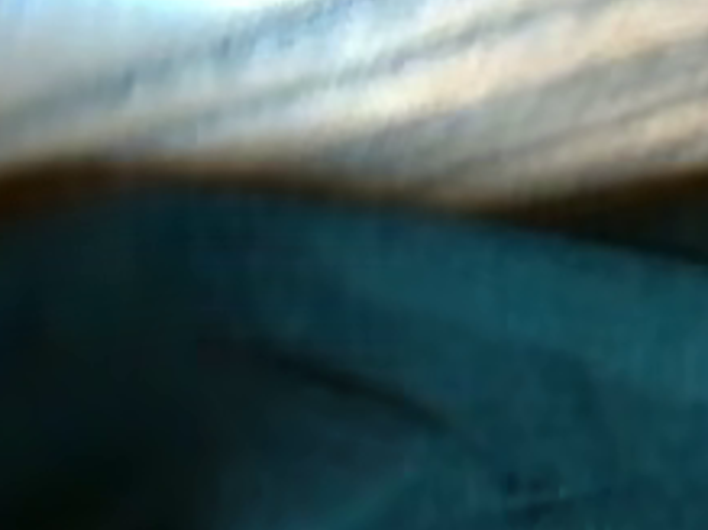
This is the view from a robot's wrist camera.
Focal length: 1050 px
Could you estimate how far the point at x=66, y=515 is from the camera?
129 millimeters
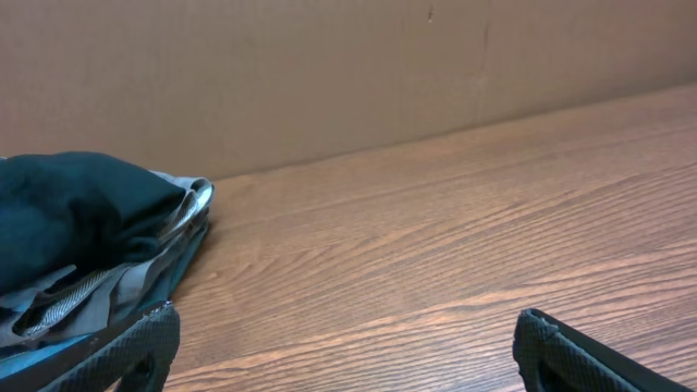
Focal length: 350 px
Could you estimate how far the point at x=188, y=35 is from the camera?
486 millimeters
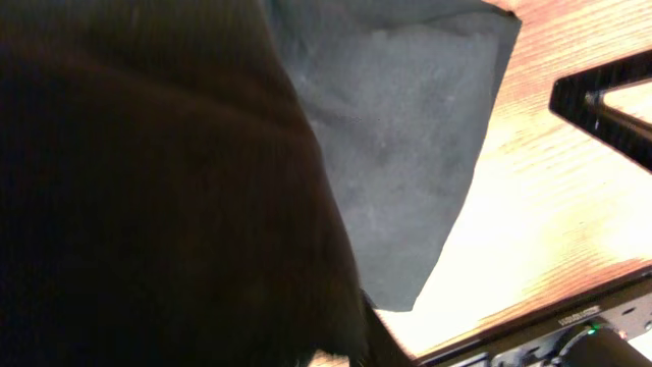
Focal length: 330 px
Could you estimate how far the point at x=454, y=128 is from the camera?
222 millimeters
